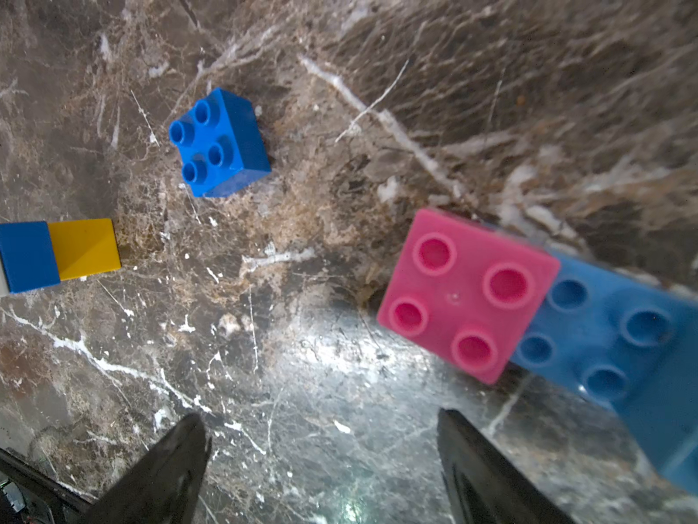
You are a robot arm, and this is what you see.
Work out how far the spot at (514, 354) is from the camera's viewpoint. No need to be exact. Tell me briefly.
I'd say 89 millimetres.
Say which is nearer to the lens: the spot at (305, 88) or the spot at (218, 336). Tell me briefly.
Should be the spot at (305, 88).
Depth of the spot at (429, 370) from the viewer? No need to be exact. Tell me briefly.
It's about 122 millimetres away.
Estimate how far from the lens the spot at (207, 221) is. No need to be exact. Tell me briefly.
The camera is 150 millimetres from the spot at (207, 221).
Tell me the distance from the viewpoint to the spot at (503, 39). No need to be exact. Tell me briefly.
Around 94 millimetres.
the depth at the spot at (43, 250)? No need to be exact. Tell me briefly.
Roughly 138 millimetres from the viewpoint.
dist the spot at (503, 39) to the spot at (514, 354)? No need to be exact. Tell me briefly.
It comes to 88 millimetres.
